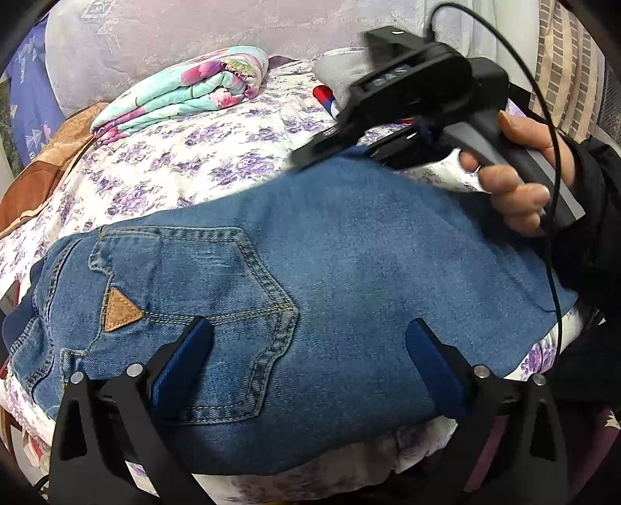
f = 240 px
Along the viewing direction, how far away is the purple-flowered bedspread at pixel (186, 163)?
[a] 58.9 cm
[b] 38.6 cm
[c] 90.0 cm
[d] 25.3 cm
[d] 25.3 cm
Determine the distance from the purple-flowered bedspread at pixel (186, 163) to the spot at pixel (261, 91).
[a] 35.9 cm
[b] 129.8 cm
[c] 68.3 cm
[a] 35.9 cm
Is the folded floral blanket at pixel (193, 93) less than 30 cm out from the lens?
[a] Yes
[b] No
[b] No
